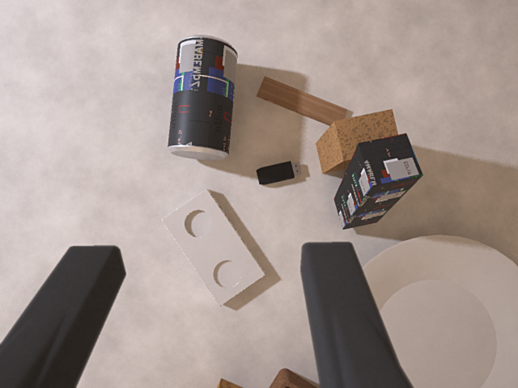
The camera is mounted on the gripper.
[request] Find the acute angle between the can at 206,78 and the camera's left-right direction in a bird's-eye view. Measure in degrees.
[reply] Around 85 deg
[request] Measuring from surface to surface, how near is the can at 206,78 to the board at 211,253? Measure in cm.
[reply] Around 3.4 centimetres
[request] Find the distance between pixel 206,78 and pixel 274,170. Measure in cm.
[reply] Around 12.6 centimetres
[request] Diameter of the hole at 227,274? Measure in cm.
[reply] Around 3.1 centimetres
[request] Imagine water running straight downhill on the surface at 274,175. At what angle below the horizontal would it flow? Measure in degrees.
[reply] Around 0 deg
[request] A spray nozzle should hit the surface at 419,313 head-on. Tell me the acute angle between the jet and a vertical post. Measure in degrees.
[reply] Around 0 deg
